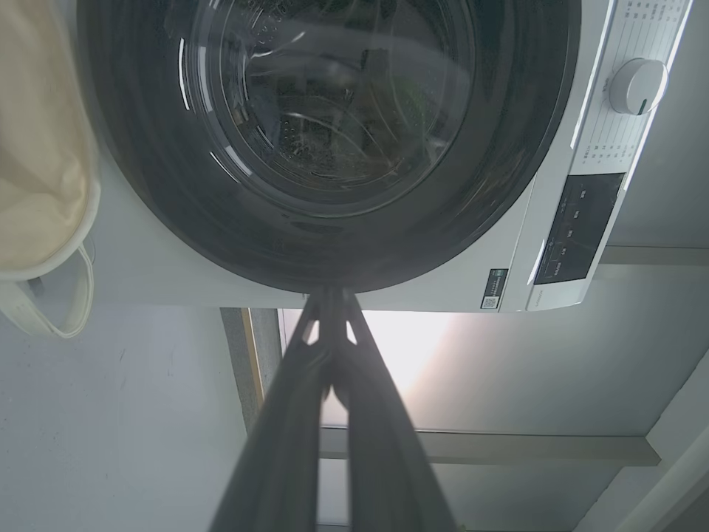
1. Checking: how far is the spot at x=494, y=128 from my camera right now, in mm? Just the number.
393
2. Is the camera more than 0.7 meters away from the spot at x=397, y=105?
No.
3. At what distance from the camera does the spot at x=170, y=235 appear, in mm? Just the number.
485
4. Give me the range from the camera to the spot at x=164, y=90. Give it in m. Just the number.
0.372
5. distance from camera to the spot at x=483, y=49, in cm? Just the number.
36.2
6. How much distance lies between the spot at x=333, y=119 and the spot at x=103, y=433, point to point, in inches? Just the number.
31.4
